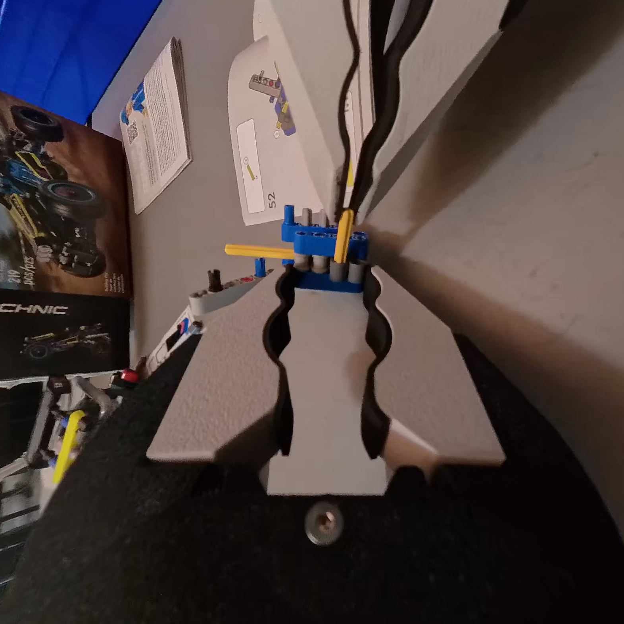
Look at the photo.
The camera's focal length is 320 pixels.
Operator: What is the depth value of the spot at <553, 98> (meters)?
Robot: Close to 0.110 meters.
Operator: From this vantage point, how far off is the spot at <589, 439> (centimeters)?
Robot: That's 10.0 centimeters.
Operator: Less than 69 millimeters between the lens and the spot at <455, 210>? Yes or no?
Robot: no
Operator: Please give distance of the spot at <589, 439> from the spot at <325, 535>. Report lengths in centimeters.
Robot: Estimated: 9.9 centimeters.
